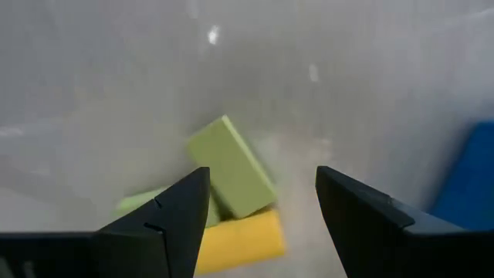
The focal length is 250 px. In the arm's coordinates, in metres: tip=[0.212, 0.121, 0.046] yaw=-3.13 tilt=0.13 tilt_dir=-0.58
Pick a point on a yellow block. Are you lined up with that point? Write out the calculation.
Yellow block: pixel (240, 239)
Where the gripper would land: (271, 140)
Offset right in the image ≈ -0.018 m
Offset up in the image ≈ -0.061 m
Image right, in the arm's axes = (cos(yaw), sin(yaw)) = (cos(-3.13), sin(-3.13)) = (-1.000, -0.012)
Image up, in the arm's axes = (-sin(yaw), cos(yaw)) = (0.012, -1.000)
Move = offset right × image right + offset up × image up = -0.018 × (-1.000, -0.012) + (-0.061) × (0.012, -1.000) = (0.017, 0.061) m
Target = tip + move = (0.212, 0.121) + (0.017, 0.061) = (0.229, 0.182) m
Distance to move = √(0.017² + 0.061²) = 0.063 m
Lined up (within 0.02 m)? 0.063 ≥ 0.02, so no
